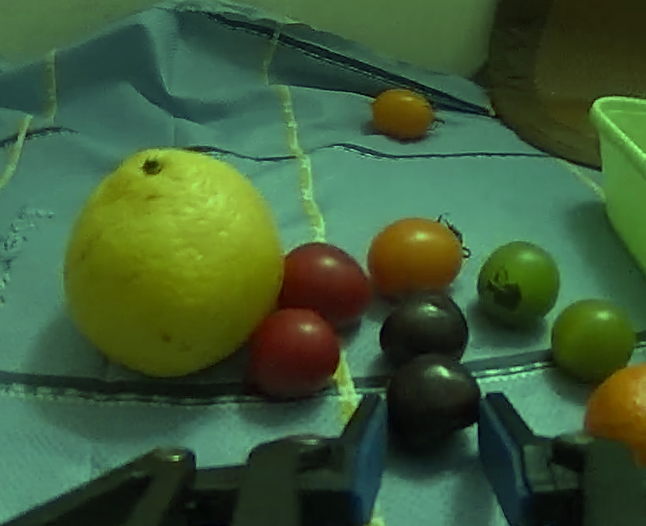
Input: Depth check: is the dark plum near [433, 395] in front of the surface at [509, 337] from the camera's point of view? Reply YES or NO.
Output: YES
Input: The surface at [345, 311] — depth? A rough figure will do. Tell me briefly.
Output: Maybe 191 mm.
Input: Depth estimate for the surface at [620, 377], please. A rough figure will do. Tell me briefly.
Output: Close to 152 mm.
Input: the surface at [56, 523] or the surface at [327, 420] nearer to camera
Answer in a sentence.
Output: The surface at [56, 523] is in front.
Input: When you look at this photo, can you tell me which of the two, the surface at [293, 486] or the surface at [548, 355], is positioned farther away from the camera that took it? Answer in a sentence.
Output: The more distant is the surface at [548, 355].
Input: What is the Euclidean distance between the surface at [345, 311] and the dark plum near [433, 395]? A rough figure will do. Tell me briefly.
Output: About 51 mm apart.
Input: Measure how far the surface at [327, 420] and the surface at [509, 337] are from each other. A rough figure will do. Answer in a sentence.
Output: I get 72 mm.
